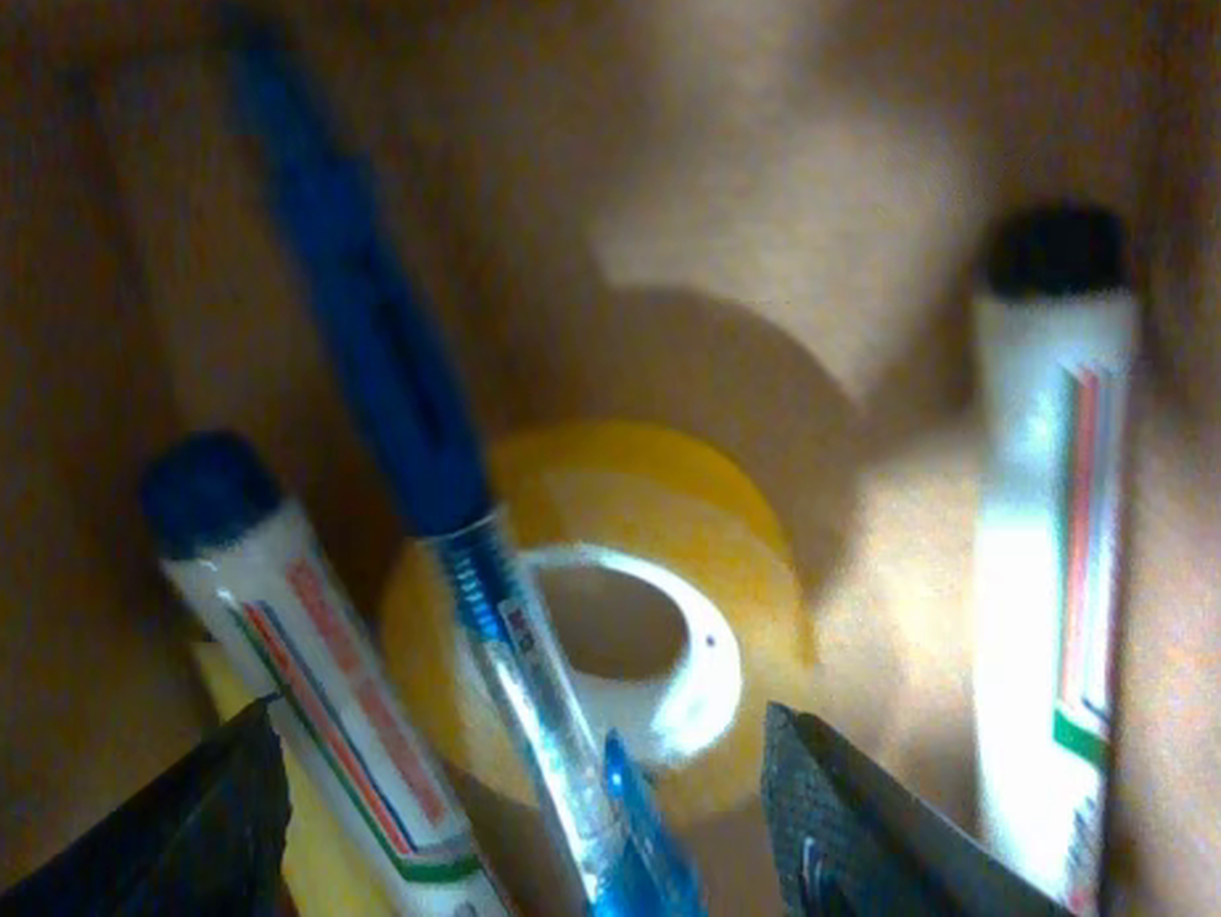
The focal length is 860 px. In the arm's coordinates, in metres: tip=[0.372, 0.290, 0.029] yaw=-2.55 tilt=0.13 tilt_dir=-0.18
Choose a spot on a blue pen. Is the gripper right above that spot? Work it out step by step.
Blue pen: at (371, 321)
Going straight down, the gripper lands at: (538, 699)
Offset right in the image ≈ -0.021 m
Offset up in the image ≈ 0.044 m
Image right, in the arm's axes = (cos(yaw), sin(yaw)) = (cos(-2.55), sin(-2.55)) = (-0.830, -0.558)
Image up, in the arm's axes = (-sin(yaw), cos(yaw)) = (0.558, -0.830)
Move = offset right * image right + offset up * image up = -0.021 * (-0.830, -0.558) + 0.044 * (0.558, -0.830) = (0.042, -0.025) m
Goal = tip + move = (0.372, 0.290) + (0.042, -0.025) = (0.414, 0.265) m
Distance to move = sqrt(0.042^2 + (-0.025)^2) = 0.049 m
Lined up (within 0.02 m)? 0.049 >= 0.02, so no
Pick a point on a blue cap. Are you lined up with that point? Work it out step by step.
Blue cap: at (207, 484)
Going straight down, the gripper lands at: (538, 699)
Offset right in the image ≈ -0.035 m
Offset up in the image ≈ 0.030 m
Image right, in the arm's axes = (cos(yaw), sin(yaw)) = (cos(-2.55), sin(-2.55)) = (-0.830, -0.558)
Image up, in the arm's axes = (-sin(yaw), cos(yaw)) = (0.558, -0.830)
Move = offset right * image right + offset up * image up = -0.035 * (-0.830, -0.558) + 0.030 * (0.558, -0.830) = (0.046, -0.005) m
Goal = tip + move = (0.372, 0.290) + (0.046, -0.005) = (0.418, 0.285) m
Distance to move = sqrt(0.046^2 + (-0.005)^2) = 0.046 m
Lined up (within 0.02 m)? 0.046 >= 0.02, so no
